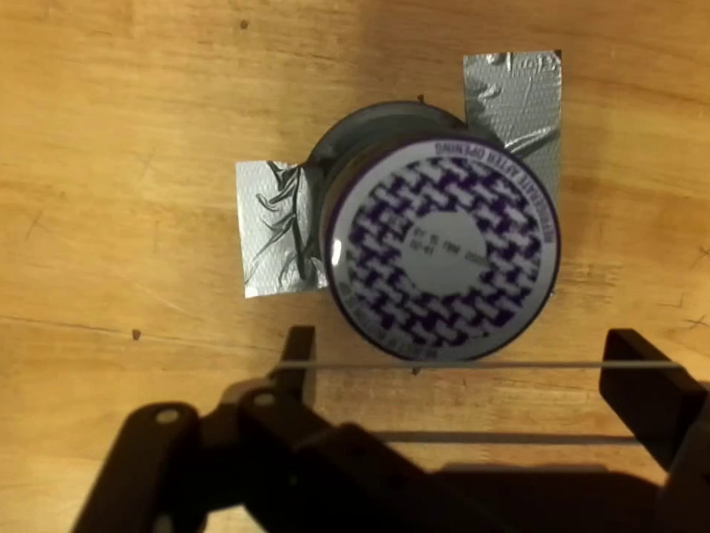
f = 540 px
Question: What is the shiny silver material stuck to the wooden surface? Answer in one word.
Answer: Tape

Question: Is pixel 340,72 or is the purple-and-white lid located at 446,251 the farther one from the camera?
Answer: pixel 340,72

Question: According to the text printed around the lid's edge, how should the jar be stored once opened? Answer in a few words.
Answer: Keep it refrigerated

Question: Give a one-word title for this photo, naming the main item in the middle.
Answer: Jar

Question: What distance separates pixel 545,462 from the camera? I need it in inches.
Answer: approximately 12.4 in

